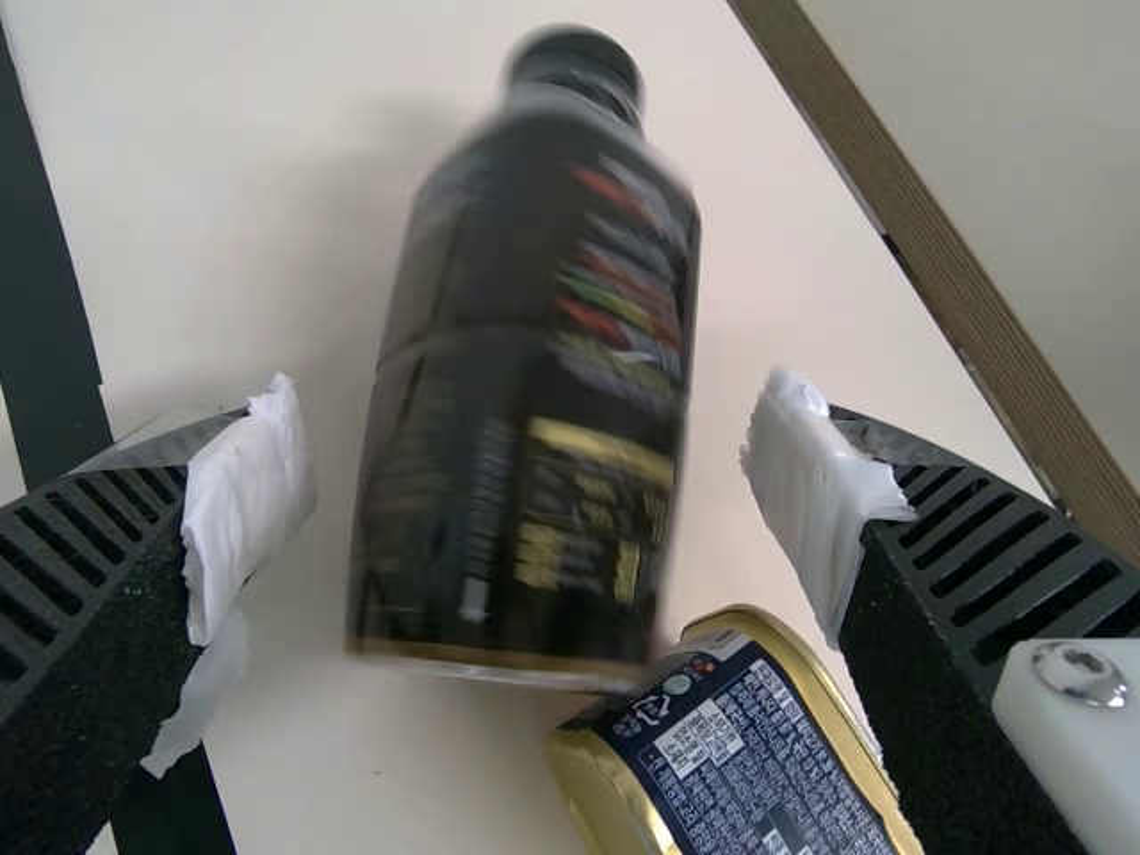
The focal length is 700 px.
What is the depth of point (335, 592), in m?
0.169
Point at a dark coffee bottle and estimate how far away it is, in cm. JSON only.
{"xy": [521, 464], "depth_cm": 10.6}
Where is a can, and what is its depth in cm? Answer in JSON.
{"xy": [741, 756], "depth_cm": 13.7}
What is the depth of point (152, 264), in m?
0.186
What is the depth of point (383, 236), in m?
0.216
